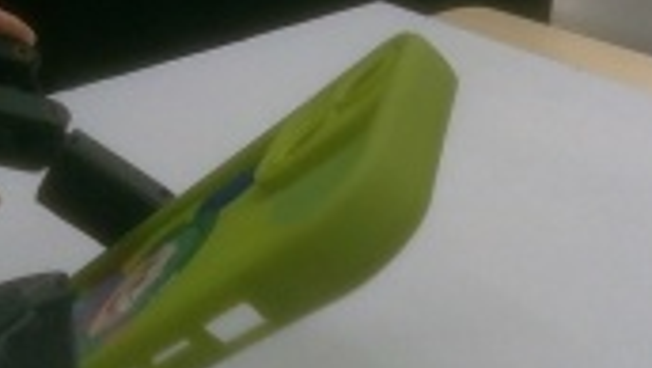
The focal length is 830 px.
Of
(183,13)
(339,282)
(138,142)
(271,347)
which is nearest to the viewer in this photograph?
(339,282)

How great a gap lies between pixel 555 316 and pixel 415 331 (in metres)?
0.053

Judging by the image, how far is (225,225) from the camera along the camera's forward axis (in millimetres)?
167

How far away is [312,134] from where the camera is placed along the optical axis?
6.83 inches

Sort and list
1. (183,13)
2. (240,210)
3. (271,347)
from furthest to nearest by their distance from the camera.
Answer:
(183,13)
(271,347)
(240,210)

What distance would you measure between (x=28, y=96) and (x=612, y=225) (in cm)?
24.7

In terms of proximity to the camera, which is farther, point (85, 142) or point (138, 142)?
point (138, 142)

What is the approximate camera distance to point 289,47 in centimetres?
57.0

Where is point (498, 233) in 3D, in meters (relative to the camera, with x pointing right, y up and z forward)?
(0.075, -0.022, 0.356)

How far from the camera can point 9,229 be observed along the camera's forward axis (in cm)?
38.3

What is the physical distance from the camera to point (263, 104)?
0.492 meters

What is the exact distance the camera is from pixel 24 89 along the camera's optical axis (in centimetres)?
23.2

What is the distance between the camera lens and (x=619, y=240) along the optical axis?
0.344m

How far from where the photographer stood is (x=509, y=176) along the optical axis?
400 millimetres

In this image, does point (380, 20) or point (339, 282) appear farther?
point (380, 20)

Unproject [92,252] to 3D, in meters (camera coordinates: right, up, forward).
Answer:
(-0.101, -0.030, 0.361)

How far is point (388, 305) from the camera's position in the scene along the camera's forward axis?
1.035 feet

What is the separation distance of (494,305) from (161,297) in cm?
18.4

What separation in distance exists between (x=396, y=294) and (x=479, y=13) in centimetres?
40.1

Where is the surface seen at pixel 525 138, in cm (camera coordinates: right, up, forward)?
(10.5, 2.3, 43.4)

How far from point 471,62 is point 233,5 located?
93.1 centimetres

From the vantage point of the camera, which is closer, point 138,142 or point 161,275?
point 161,275
